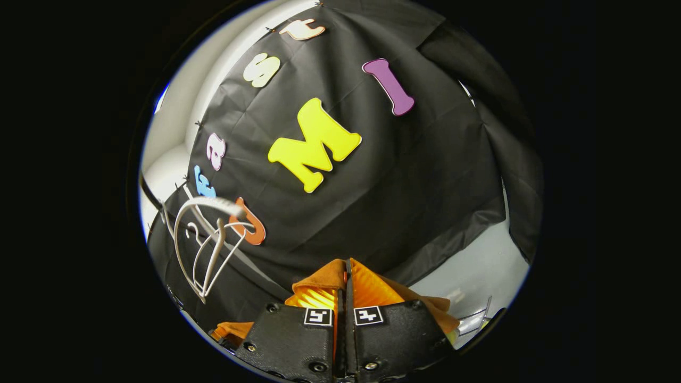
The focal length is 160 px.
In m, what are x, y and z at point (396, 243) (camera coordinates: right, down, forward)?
(0.297, 0.236, 0.801)

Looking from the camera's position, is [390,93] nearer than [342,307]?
No

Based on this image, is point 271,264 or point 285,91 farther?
point 271,264

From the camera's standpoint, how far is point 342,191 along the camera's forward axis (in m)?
0.632

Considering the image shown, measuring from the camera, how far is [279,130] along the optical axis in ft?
1.659

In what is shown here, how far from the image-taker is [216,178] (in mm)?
640

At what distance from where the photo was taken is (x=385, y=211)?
68.8cm

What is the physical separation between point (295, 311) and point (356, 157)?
55.8 centimetres

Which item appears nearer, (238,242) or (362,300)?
(362,300)

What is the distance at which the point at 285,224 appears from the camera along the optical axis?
29.09 inches

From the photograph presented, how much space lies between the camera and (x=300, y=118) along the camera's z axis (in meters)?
0.477

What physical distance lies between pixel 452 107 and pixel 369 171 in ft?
1.705

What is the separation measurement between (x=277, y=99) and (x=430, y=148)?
632mm

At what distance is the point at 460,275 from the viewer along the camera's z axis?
2.235ft

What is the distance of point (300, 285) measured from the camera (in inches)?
3.87

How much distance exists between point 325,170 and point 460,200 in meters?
0.712

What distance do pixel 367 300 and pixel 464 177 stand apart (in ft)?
2.683

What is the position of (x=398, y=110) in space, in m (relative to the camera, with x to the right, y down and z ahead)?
(0.205, -0.378, 0.444)

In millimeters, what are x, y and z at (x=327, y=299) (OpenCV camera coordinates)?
(-9, 68, 85)

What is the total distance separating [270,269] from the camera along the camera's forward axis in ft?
2.704

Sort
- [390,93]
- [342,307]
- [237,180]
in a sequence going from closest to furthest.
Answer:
1. [342,307]
2. [390,93]
3. [237,180]

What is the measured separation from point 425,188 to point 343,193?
0.364 metres

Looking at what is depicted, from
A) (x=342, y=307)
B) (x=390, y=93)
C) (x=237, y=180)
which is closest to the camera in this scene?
(x=342, y=307)
